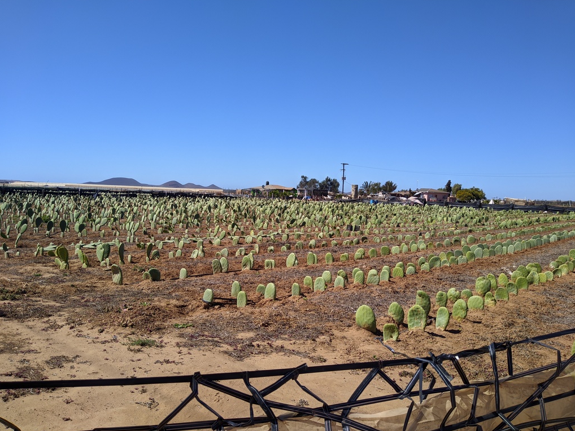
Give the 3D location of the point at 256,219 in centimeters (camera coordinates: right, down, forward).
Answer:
(-128, 18, 1863)

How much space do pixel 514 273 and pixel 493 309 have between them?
1.70 meters

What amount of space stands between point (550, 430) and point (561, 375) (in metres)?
0.26

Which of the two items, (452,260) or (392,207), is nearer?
(452,260)

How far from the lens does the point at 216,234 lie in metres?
13.2

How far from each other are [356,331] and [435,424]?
291cm

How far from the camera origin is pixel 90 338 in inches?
170

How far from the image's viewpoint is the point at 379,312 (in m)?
5.44

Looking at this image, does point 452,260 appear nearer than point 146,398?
No

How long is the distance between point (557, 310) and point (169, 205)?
20032 millimetres

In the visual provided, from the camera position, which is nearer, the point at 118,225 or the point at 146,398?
the point at 146,398

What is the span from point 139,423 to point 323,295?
11.8 feet

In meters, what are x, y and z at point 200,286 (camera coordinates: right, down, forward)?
(-1.29, 1.05, 6.72)

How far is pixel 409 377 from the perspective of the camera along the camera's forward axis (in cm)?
371

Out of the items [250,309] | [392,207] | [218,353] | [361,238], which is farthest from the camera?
[392,207]

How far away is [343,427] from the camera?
65.2 inches

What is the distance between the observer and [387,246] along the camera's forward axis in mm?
10281

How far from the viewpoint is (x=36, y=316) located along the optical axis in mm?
4914

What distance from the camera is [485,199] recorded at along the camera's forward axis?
65.1 m

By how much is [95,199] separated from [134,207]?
21.7ft

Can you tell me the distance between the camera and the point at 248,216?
19.6 metres

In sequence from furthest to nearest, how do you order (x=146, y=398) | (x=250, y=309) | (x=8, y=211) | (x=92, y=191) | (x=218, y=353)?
1. (x=92, y=191)
2. (x=8, y=211)
3. (x=250, y=309)
4. (x=218, y=353)
5. (x=146, y=398)

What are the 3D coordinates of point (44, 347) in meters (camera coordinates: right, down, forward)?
(-2.14, 1.16, 4.01)
